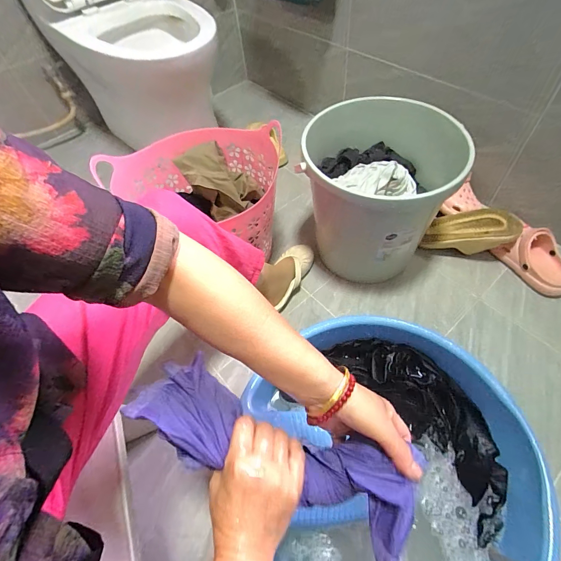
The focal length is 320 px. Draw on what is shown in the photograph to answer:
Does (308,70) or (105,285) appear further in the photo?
(308,70)

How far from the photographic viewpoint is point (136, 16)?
1.115 meters

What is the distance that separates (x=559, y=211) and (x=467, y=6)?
0.603 metres

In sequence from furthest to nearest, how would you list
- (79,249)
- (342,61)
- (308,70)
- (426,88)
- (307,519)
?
(308,70)
(342,61)
(426,88)
(307,519)
(79,249)

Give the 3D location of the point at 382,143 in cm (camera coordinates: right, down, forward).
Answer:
(27.4, -36.6, 85.3)

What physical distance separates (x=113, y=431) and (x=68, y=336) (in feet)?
0.541

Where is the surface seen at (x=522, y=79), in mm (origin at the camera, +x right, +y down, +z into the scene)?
(616, -513, 800)

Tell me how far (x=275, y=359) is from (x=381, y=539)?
186 mm

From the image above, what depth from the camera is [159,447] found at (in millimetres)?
675

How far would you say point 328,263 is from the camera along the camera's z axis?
0.893 meters

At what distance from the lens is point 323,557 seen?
51.1 cm

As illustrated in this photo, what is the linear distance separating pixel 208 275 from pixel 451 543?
1.898ft

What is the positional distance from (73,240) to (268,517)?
0.281 meters

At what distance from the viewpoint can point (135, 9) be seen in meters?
1.101

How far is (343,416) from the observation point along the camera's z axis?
12.37 inches

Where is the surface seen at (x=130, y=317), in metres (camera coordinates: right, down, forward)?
(-0.195, 0.048, 0.426)

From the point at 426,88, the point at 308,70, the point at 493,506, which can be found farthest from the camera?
the point at 308,70

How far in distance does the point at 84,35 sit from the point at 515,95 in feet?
3.908

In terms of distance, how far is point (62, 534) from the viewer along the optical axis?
295 mm

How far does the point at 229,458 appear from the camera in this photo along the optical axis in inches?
12.26

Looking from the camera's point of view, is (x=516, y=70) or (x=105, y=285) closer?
(x=105, y=285)

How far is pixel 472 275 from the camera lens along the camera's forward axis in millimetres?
884

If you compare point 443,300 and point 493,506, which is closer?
point 493,506
